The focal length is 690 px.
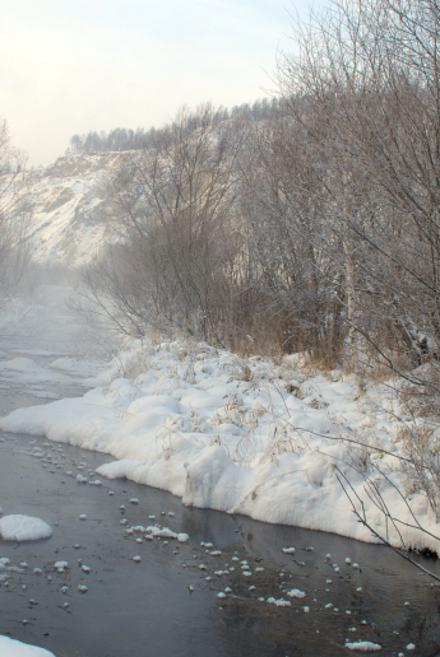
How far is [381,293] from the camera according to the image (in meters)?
7.04

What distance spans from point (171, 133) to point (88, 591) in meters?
19.6

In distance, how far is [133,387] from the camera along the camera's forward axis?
12812 mm

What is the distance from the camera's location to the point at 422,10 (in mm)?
6458

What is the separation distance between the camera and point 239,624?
5.74m

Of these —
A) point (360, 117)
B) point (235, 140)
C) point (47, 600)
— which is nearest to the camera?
point (47, 600)

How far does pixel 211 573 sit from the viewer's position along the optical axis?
667 cm

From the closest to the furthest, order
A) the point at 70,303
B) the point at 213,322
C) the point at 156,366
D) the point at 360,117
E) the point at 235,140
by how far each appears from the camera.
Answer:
the point at 360,117, the point at 156,366, the point at 213,322, the point at 235,140, the point at 70,303

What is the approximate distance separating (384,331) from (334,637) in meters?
7.16

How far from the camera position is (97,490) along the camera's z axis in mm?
8649

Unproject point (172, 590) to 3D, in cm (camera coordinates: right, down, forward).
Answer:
(-44, 236, 626)

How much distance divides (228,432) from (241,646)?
4.60 m

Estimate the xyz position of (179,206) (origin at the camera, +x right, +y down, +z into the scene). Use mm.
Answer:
(-1285, -3749, 21228)

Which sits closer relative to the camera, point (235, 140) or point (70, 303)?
point (235, 140)

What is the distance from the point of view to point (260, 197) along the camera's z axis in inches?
684

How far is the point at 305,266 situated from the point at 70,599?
11.4 metres

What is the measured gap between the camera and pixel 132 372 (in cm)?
1444

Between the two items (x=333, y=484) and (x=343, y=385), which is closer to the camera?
(x=333, y=484)

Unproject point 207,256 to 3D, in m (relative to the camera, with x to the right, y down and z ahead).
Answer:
(-0.38, -1.99, 19.12)

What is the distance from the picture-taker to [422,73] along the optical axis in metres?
6.43

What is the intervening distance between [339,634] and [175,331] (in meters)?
14.4

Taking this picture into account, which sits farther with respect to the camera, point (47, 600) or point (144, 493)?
point (144, 493)

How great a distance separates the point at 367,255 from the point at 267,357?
30.8 feet
